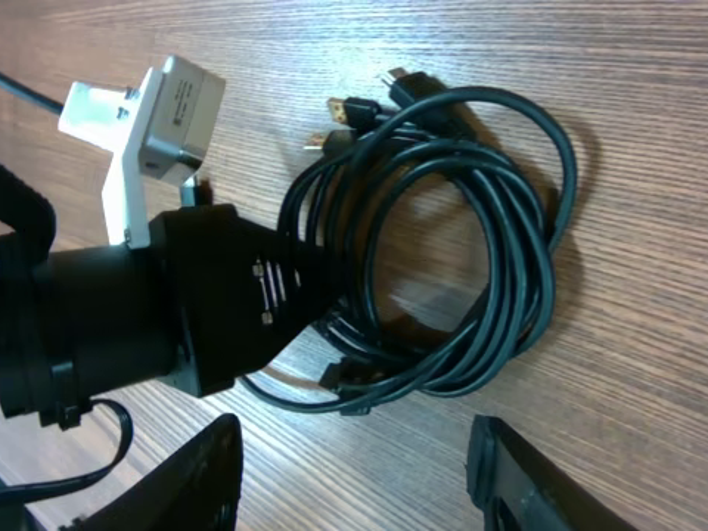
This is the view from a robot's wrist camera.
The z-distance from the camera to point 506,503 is 3.0 inches.
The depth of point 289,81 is 10.5 inches.
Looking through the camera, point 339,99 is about 9.8 inches away.
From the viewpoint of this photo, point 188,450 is 3.0 inches away.
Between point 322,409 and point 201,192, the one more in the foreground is point 322,409.
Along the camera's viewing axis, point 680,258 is 6.9 inches out.
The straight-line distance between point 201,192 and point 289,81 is 3.8 inches.
